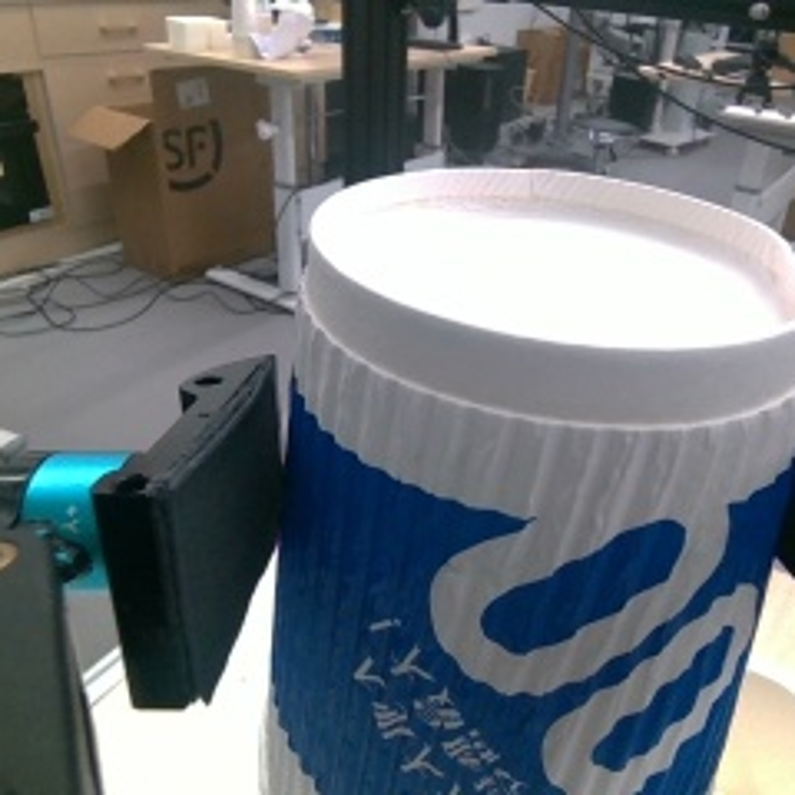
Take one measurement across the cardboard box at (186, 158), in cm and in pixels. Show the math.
Actual size ≈ 62.4 cm
Edges: (151, 77), (232, 262)
Size in pixels = √((232 - 151)² + (262 - 77)²) = 202 px
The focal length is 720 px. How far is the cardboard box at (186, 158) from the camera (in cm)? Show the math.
Distance = focal length × actual size / size in pixels = 720 × 62.4 / 202 = 222.4 cm
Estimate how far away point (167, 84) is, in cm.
209.3
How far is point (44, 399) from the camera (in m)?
1.766
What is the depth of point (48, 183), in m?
2.350
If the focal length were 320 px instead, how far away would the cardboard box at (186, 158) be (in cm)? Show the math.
Distance = focal length × actual size / size in pixels = 320 × 62.4 / 202 = 98.9 cm
